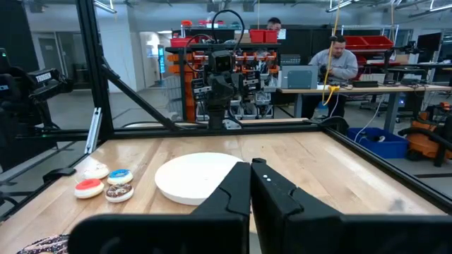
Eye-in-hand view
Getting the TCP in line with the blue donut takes 23.3 centimeters left and 19.8 centimeters down.
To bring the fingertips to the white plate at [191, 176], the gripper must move 8.8 centimeters left, 20.9 centimeters down and 32.4 centimeters forward.
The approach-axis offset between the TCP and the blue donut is 31.5 centimeters.
